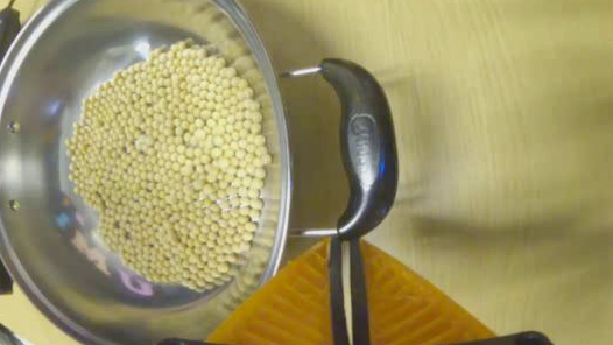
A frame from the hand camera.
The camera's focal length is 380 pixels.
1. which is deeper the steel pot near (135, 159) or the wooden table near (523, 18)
the steel pot
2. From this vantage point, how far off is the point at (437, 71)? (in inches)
~7.5 in
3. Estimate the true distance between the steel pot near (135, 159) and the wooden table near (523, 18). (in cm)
~27.7 cm
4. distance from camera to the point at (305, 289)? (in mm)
~115 mm
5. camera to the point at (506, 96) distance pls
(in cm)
~17.9 cm
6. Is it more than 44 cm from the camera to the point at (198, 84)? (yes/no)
no
